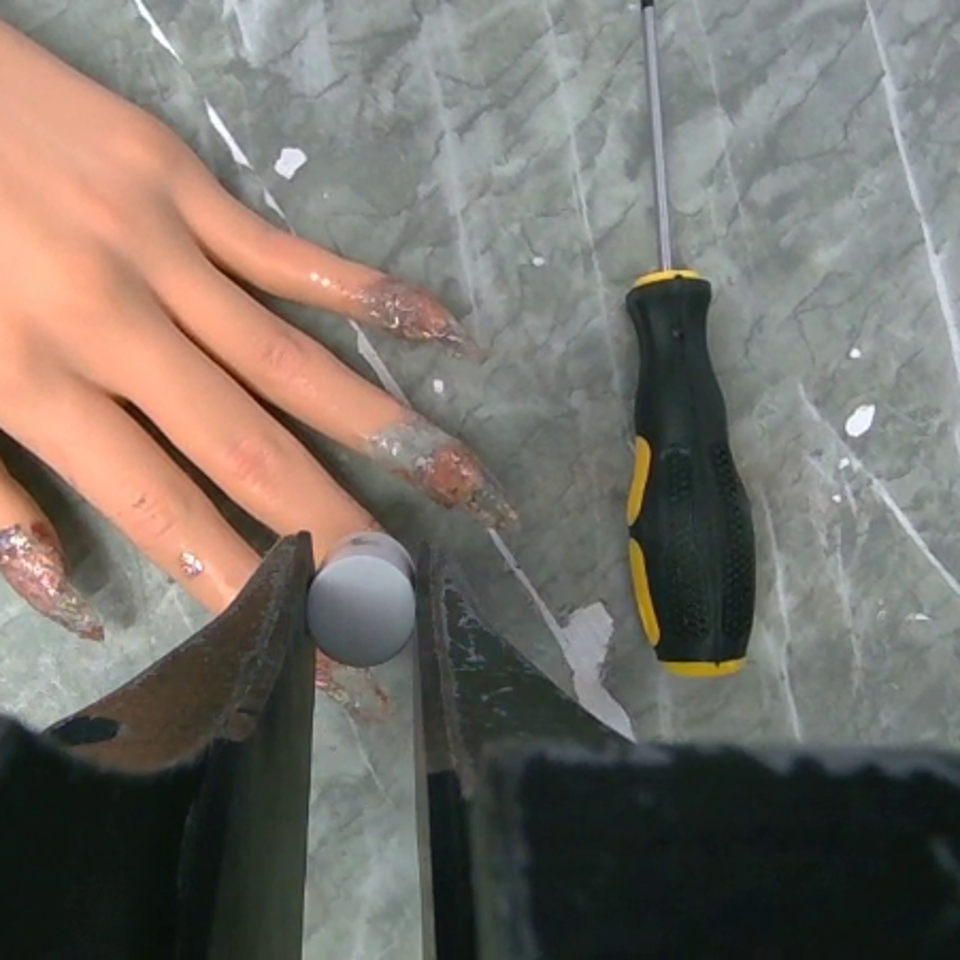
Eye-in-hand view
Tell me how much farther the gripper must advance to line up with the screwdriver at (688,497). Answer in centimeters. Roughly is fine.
Around 3 centimeters forward.
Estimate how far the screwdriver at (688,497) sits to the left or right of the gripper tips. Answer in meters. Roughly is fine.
Just about 0.06 meters to the right.
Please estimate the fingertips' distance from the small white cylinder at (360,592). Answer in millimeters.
Around 25 millimeters, I'd say.
